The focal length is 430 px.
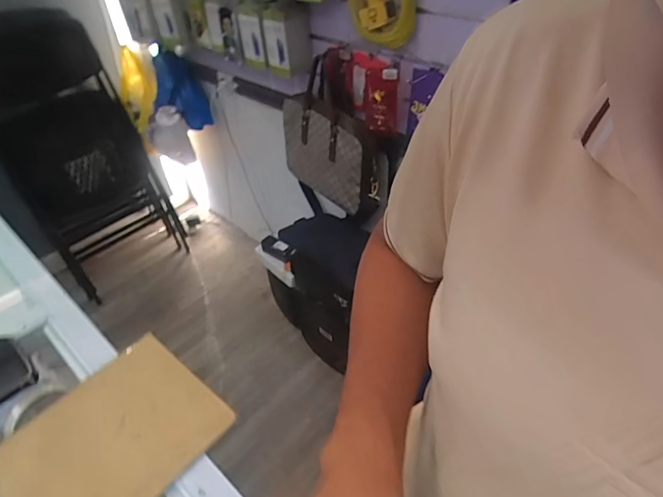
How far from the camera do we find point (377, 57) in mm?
1054

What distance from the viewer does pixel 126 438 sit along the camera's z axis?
13.83 inches

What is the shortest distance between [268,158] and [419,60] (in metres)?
0.807

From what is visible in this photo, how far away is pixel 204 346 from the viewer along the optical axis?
1643 millimetres

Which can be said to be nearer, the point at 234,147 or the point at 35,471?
the point at 35,471

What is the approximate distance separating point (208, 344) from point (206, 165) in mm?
703

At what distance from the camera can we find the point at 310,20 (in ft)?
3.669

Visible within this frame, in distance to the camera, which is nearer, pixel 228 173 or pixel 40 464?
pixel 40 464

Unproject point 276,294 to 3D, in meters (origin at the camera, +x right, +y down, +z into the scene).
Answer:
(-0.218, 0.183, 1.727)

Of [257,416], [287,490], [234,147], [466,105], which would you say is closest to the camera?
[466,105]

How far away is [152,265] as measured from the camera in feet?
6.548

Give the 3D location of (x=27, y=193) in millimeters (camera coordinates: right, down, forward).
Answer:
(-1074, -193, 1533)

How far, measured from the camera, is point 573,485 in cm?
19.0

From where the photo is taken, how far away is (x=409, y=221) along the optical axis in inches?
14.13

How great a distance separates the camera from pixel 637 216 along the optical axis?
174 millimetres

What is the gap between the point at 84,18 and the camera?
4.403ft

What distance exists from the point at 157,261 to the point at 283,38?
1.273 metres

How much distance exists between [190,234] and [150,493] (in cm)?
191.9

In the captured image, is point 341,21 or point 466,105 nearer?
point 466,105

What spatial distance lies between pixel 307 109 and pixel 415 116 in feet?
1.062

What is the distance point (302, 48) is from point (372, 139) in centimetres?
33.7

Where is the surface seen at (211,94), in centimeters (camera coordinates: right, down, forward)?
(-43.8, -56.1, 157.9)

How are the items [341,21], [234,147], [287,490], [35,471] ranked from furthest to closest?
1. [234,147]
2. [287,490]
3. [341,21]
4. [35,471]
